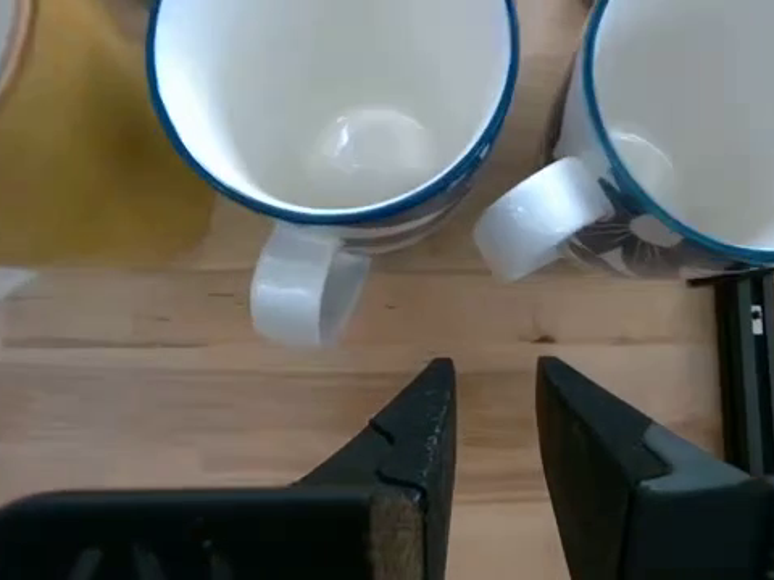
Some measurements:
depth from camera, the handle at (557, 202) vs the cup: closer
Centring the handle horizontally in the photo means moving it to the left.
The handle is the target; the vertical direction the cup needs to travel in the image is down.
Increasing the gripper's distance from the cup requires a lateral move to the right.
